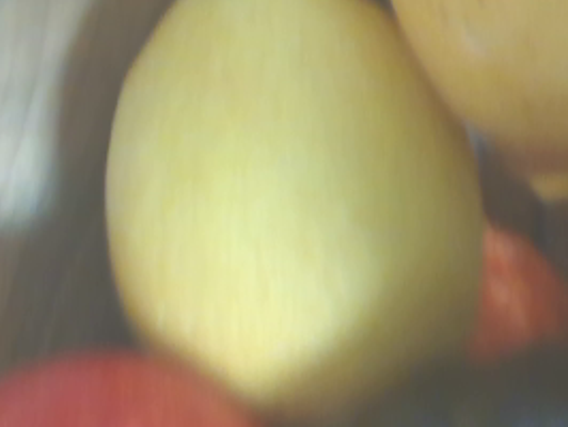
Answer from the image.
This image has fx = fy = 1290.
The z-distance from the camera to the spot at pixel (278, 133) is 21 centimetres.
In the real scene, the spot at pixel (511, 246) and the lemon at (291, 182) are separated by 6 centimetres, point to point.
The actual distance between the spot at pixel (475, 146) and the spot at pixel (278, 133) is close to 4 centimetres.
